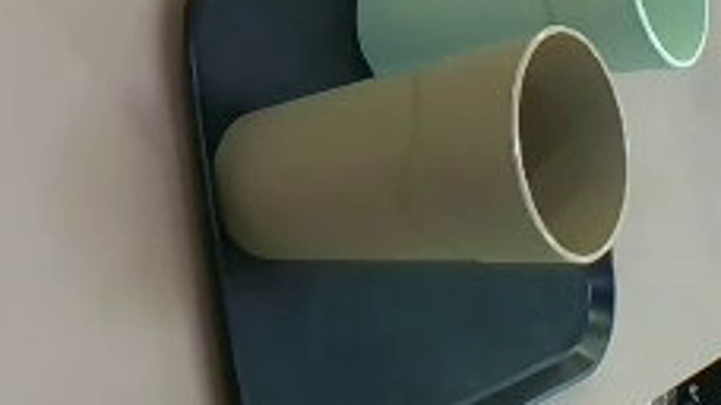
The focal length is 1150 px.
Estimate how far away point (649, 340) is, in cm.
81.5
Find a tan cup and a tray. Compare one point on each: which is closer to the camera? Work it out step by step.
Tan cup: pixel (482, 153), depth ≈ 38.7 cm
Tray: pixel (362, 365), depth ≈ 54.8 cm
Depths: 38.7 < 54.8
Answer: tan cup
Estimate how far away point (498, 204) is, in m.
0.389
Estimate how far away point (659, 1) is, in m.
0.550
